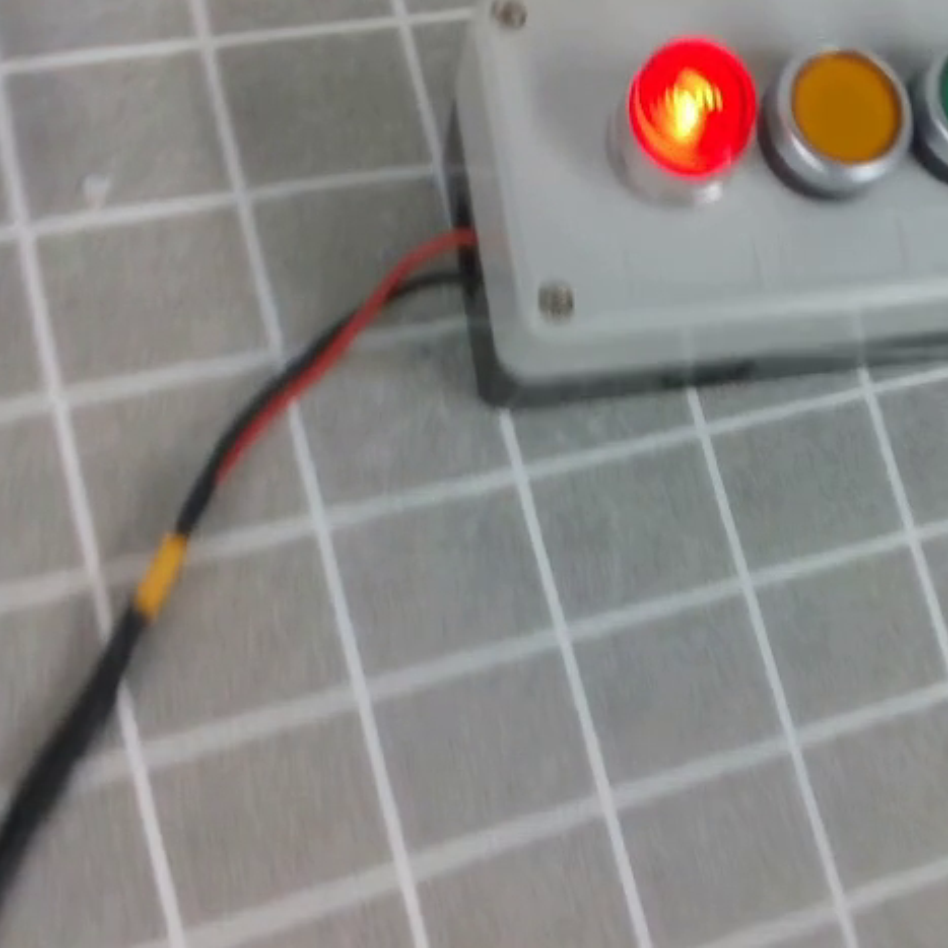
Prompt: Looking at the button at (839, 120), how wide is it, in centimeters? Reply in plain English.
Response: 2.9 centimeters

Prompt: Along the viewing direction, how far away is the button at (839, 120), in centimeters? Reply in plain English.
Response: That's 24.5 centimeters.

